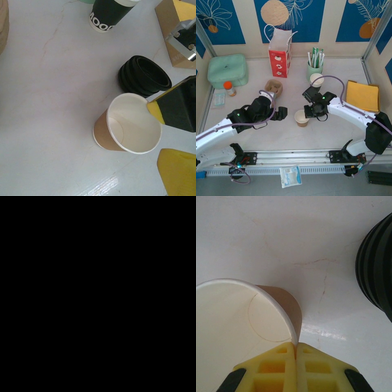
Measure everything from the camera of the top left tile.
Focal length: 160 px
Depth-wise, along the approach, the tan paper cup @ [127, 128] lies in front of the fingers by 0.171 metres.
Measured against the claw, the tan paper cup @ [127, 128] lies right.
